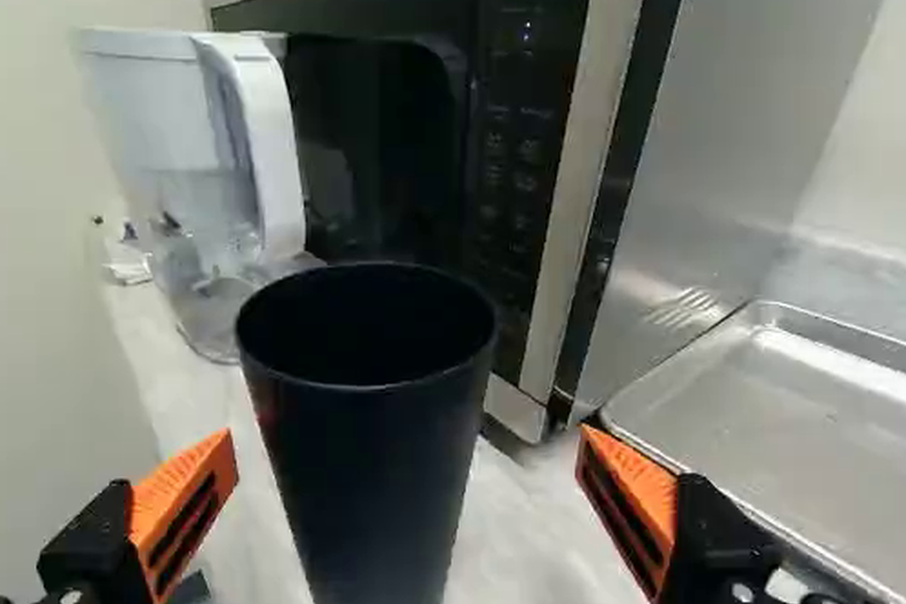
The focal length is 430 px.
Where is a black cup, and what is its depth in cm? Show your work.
Location: (372, 481)
Edges: (278, 479), (477, 430)
Apparent size = √((477 − 278)² + (479 − 430)²) = 205 px
Actual size ≈ 7.0 cm
Distance from the camera = focal length × actual size ÷ apparent size = 430 × 7.0 ÷ 205 = 14.7 cm
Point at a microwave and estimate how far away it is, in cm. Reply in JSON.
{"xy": [548, 144], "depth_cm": 20.2}
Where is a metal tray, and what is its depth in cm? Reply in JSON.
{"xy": [832, 410], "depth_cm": 35.2}
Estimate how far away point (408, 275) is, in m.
0.18
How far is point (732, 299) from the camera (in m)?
0.41
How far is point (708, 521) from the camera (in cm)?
11.6
